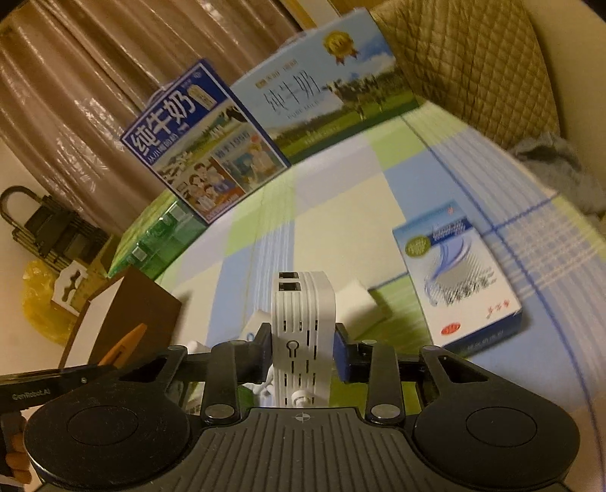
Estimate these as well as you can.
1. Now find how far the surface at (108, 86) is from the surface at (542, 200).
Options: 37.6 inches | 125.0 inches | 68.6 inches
68.6 inches
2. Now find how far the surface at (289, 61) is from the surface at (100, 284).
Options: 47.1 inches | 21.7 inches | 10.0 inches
47.1 inches
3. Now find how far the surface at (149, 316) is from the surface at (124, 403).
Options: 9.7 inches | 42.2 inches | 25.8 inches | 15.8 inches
15.8 inches
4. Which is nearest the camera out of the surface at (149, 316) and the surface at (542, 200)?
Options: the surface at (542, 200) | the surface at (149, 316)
the surface at (542, 200)
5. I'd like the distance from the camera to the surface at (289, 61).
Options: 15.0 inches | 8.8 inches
15.0 inches
